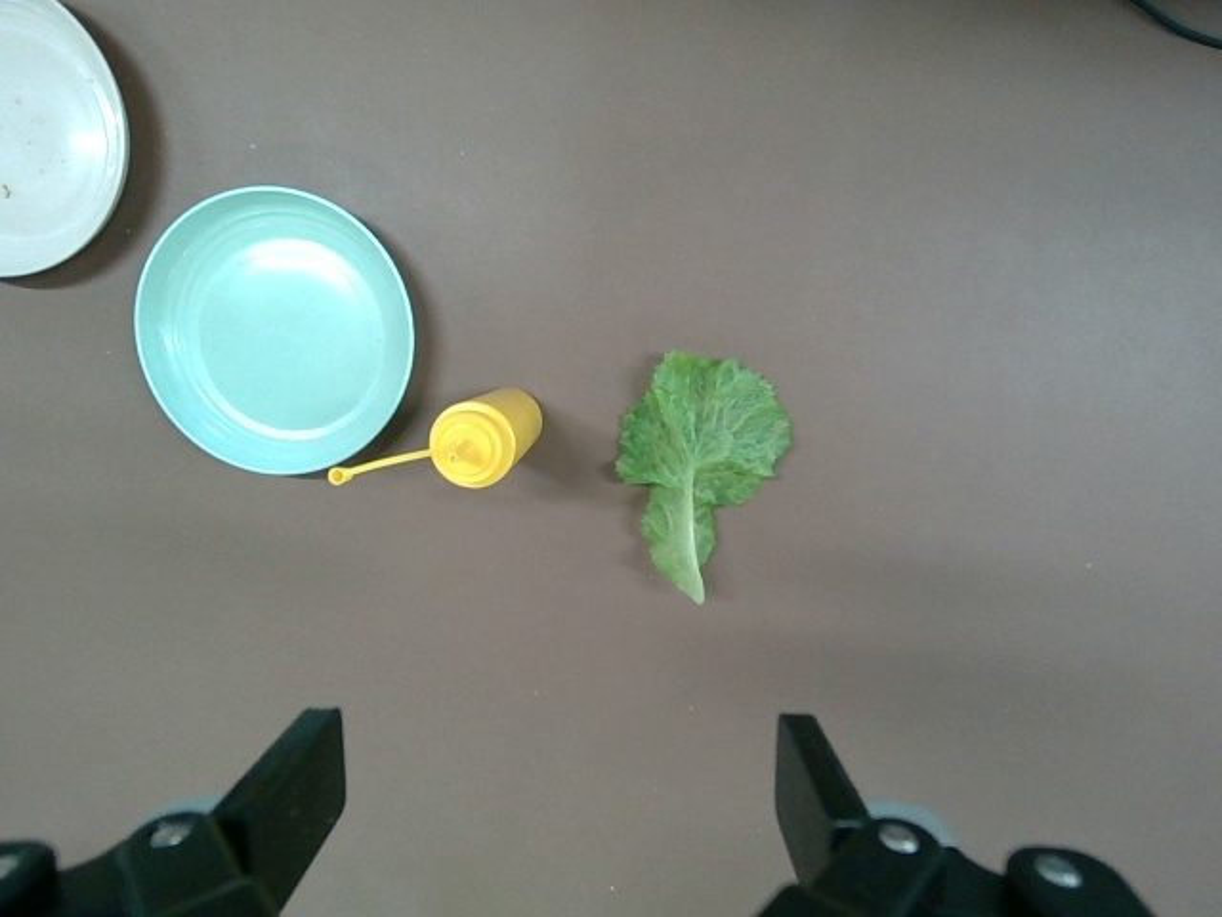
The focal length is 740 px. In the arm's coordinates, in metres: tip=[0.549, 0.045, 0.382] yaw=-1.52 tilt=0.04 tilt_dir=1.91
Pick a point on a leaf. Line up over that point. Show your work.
Leaf: at (707, 438)
Spot straight below the gripper: (617, 476)
Gap right in the picture ≈ 0.064 m
Gap up in the picture ≈ 0.029 m
Picture right, in the arm's axes = (cos(yaw), sin(yaw)) = (cos(-1.52), sin(-1.52)) = (0.051, -0.999)
Picture up, in the arm's axes = (-sin(yaw), cos(yaw)) = (0.999, 0.051)
Move = gap right × picture right + gap up × picture up = 0.064 × (0.051, -0.999) + 0.029 × (0.999, 0.051) = (0.032, -0.062) m
Goal = tip + move = (0.549, 0.045) + (0.032, -0.062) = (0.581, -0.017) m
Distance to move = √(0.032² + (-0.062)²) = 0.070 m
Already lined up (within 0.02 m)? 0.070 ≥ 0.02, so no
